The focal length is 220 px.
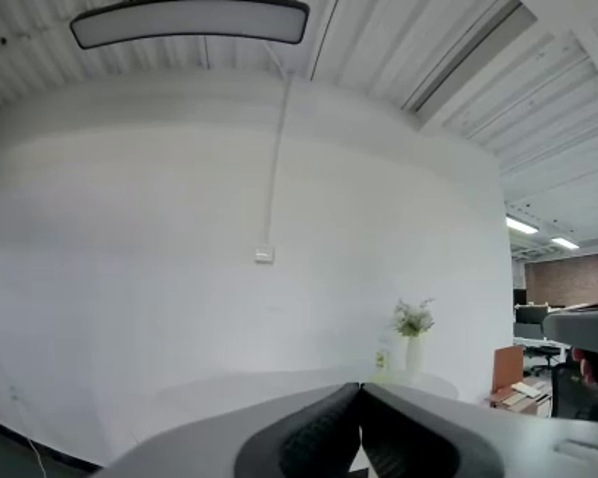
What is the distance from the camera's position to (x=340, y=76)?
4.704ft

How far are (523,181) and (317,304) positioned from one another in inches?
117.58

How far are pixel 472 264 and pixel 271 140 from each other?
61.78 inches

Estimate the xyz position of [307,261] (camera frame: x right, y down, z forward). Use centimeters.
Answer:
(3.9, 11.4, 113.2)

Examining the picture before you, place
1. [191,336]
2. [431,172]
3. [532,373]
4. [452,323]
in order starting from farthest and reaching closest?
1. [532,373]
2. [431,172]
3. [452,323]
4. [191,336]

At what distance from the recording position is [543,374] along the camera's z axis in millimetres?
1853

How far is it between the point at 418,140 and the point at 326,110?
708 mm

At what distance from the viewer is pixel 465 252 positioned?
1270 mm

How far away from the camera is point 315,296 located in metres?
1.090

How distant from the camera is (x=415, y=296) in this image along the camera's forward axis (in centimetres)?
114.4

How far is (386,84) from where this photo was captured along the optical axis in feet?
4.614

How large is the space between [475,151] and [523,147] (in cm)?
61.1

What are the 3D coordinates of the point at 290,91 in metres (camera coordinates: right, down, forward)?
(-0.092, -0.985, 1.419)

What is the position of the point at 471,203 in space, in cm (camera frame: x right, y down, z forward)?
(130.0, -33.6, 139.4)

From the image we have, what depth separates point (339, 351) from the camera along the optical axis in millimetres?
1028

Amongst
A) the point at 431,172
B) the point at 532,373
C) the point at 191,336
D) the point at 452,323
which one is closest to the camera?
the point at 191,336

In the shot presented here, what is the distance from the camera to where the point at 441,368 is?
3.421ft

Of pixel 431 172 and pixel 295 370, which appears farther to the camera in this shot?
pixel 431 172

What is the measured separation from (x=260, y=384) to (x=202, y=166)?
43.96 inches

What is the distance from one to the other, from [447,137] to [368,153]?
2.809ft

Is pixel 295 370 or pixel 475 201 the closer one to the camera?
pixel 295 370

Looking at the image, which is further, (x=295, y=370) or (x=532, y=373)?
(x=532, y=373)

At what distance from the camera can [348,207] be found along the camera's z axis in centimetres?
123.6
